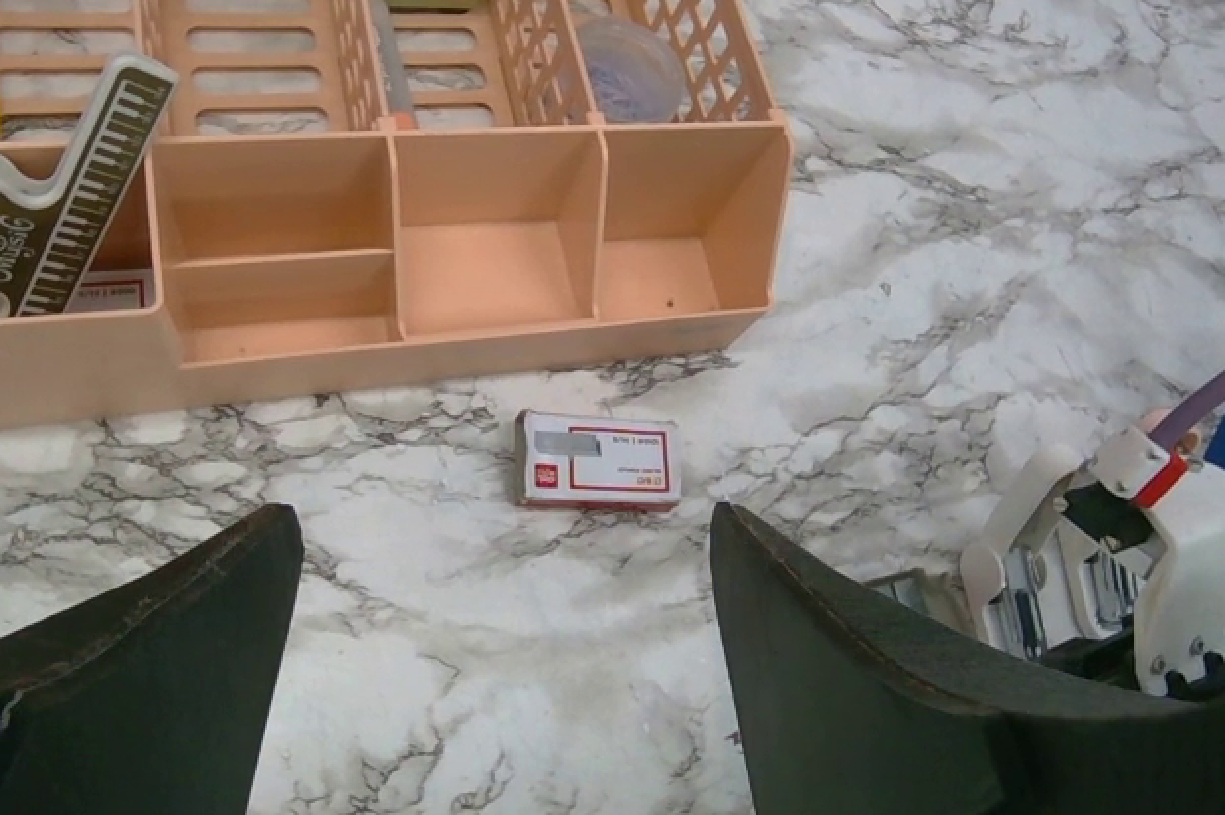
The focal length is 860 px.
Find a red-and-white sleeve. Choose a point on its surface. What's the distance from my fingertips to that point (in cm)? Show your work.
Where the fingertips would meet: pixel (502, 524), depth ≈ 14.9 cm
Red-and-white sleeve: pixel (596, 461), depth ≈ 35.8 cm
Forward = object depth - fingertip depth = 35.8 - 14.9 = 20.9 cm
Right of the fingertips ≈ 2.9 cm
Down from the fingertips ≈ 0.0 cm
Straight-line distance = √(forward² + right² + down²) = √(20.9² + 2.9² + 0.0²) = 21.1 cm
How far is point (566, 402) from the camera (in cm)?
38.2
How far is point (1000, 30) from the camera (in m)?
0.54
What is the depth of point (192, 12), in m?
0.40
